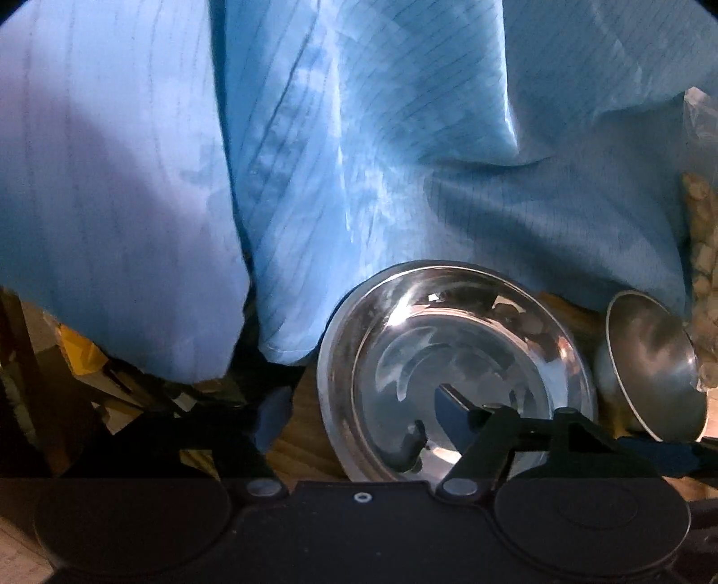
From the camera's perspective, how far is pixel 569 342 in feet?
0.54

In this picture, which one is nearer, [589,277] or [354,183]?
[354,183]

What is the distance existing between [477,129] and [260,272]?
0.411ft

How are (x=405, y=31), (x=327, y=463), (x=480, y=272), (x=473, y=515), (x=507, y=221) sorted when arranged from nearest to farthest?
(x=473, y=515) < (x=405, y=31) < (x=327, y=463) < (x=480, y=272) < (x=507, y=221)

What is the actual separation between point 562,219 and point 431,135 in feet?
0.36

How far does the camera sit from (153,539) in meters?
0.04

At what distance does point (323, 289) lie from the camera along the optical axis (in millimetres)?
131

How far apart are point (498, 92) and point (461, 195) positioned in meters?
0.08

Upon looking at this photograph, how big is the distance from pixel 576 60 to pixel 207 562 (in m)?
0.23

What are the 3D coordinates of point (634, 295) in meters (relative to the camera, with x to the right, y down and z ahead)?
(0.189, -0.008, 0.177)

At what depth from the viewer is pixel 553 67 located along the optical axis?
11.9 cm

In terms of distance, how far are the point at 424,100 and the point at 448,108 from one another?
0.044 feet

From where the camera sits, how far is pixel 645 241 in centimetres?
17.5

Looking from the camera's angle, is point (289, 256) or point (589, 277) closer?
point (289, 256)

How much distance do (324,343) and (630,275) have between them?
0.695 feet

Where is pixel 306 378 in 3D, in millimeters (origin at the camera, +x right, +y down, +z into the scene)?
(-30, 38, 178)

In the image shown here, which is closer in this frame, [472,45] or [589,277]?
[472,45]

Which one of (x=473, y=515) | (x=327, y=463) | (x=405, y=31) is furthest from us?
(x=327, y=463)

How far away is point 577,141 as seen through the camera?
16.6 centimetres

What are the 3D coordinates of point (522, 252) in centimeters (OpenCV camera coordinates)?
(10.7, -3.7, 20.5)

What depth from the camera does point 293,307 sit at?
119 mm

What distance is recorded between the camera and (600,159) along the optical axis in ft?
0.57

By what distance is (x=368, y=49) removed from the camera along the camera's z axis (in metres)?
0.09
